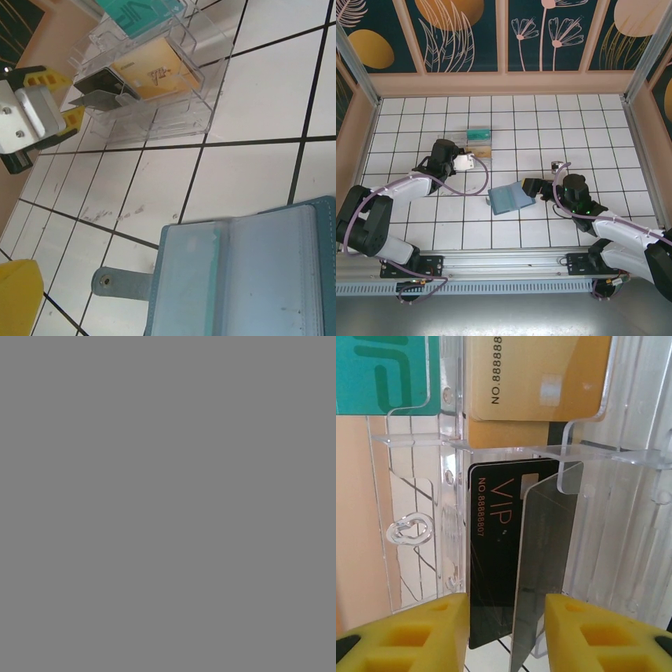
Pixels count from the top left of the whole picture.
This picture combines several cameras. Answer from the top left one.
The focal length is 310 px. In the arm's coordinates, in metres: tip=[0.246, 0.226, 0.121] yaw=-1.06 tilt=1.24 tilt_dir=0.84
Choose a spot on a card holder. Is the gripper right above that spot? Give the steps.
Card holder: pixel (249, 282)
Going straight down, the gripper lands at: (326, 314)
Offset right in the picture ≈ -0.043 m
Offset up in the picture ≈ 0.024 m
Picture right, in the arm's axes = (cos(yaw), sin(yaw)) = (cos(-1.06), sin(-1.06)) = (0.489, -0.872)
Picture up, in the arm's axes = (-sin(yaw), cos(yaw)) = (0.872, 0.489)
Move = offset right × picture right + offset up × picture up = -0.043 × (0.489, -0.872) + 0.024 × (0.872, 0.489) = (0.000, 0.049) m
New position = tip + move = (0.246, 0.226) + (0.000, 0.049) = (0.246, 0.275) m
Distance to move = √(0.000² + 0.049²) = 0.049 m
Lined up (within 0.02 m)? 0.049 ≥ 0.02, so no
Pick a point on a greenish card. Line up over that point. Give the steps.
Greenish card: pixel (188, 282)
Going straight down, the gripper lands at: (326, 314)
Offset right in the picture ≈ -0.095 m
Offset up in the picture ≈ 0.035 m
Picture right, in the arm's axes = (cos(yaw), sin(yaw)) = (cos(-1.06), sin(-1.06)) = (0.489, -0.872)
Picture up, in the arm's axes = (-sin(yaw), cos(yaw)) = (0.872, 0.489)
Move = offset right × picture right + offset up × picture up = -0.095 × (0.489, -0.872) + 0.035 × (0.872, 0.489) = (-0.016, 0.100) m
New position = tip + move = (0.246, 0.226) + (-0.016, 0.100) = (0.230, 0.326) m
Distance to move = √((-0.016)² + 0.100²) = 0.101 m
Lined up before the move (within 0.02 m)? 0.101 ≥ 0.02, so no
